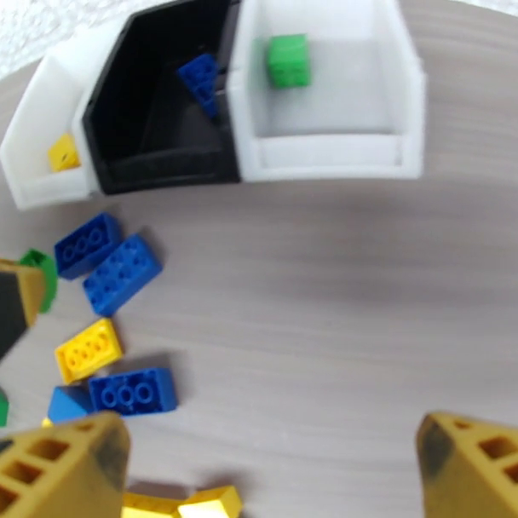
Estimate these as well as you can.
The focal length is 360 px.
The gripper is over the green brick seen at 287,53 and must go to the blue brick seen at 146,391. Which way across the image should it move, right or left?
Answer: left
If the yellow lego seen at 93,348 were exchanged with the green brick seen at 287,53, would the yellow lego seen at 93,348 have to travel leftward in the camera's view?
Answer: no
